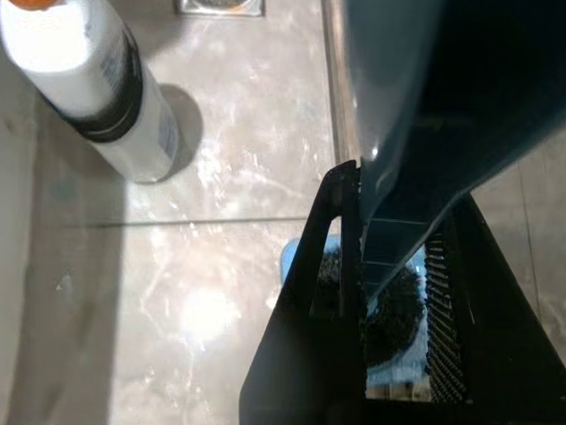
Estimate the distance from the camera to point 53,237.
(a) 18.2 inches (b) 12.8 inches
Answer: a
What's the camera's distance to point 114,324?
(a) 17.7 inches (b) 11.4 inches (c) 7.4 inches
Answer: a
Give me the depth of point 88,191.
(a) 18.5 inches (b) 8.6 inches
Answer: a
What's the z-distance of point 249,311 from the camera?
(a) 74.8 inches (b) 17.9 inches (c) 46.4 inches (d) 28.8 inches
Answer: b
Need depth of point 92,298 from the camera.
(a) 17.8 inches (b) 8.9 inches
Answer: a
Find the distance between point 283,184 and the camera.
(a) 6.9 inches (b) 18.9 inches (c) 11.4 inches (d) 4.2 inches
Answer: b
Quick check: how far is point 154,422 from point 92,298?
(a) 4.9 inches (b) 2.4 inches
Answer: a
